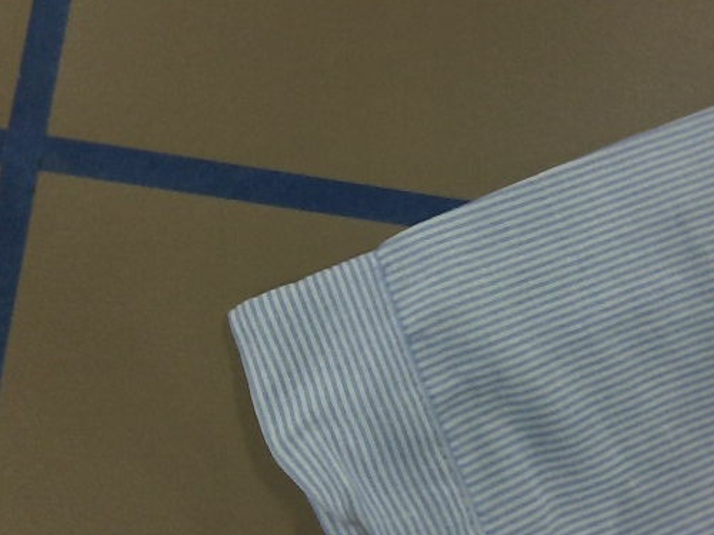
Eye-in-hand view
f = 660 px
What's the distance between point [237, 92] and point [162, 103]? (Unit: cm) Tell me briefly. Estimated: 2.1 centimeters.
Point [200, 73] to point [177, 180], how far? (Unit: cm) Tell me briefly. 3.0 centimeters
Can you estimate how far point [507, 313] is from point [514, 193]? (Unit: cm) Tell me briefly. Close to 3.4 centimeters.
what depth is point [200, 73] at
(Unit: cm) Tell me briefly. 18.7 centimeters from the camera.
how about point [162, 103], is it farther than 40 centimeters from the camera
Reply YES or NO. NO
